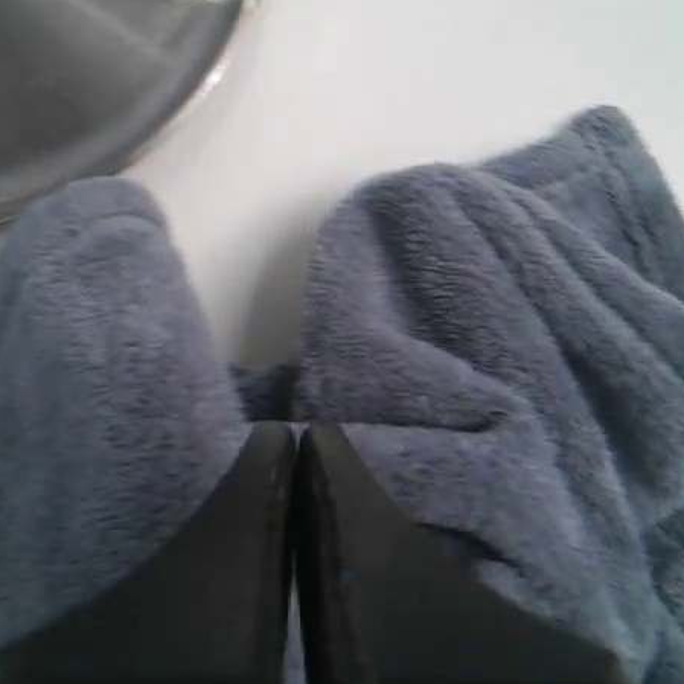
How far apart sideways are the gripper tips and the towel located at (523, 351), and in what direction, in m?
0.067 meters right.

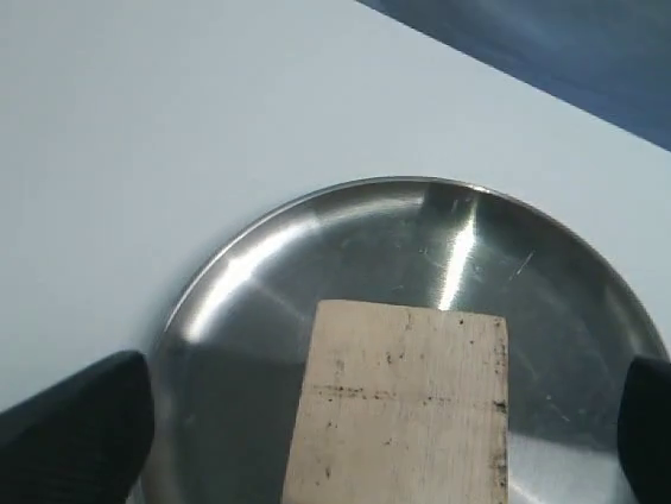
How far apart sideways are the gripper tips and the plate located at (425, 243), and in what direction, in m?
0.028 meters right.

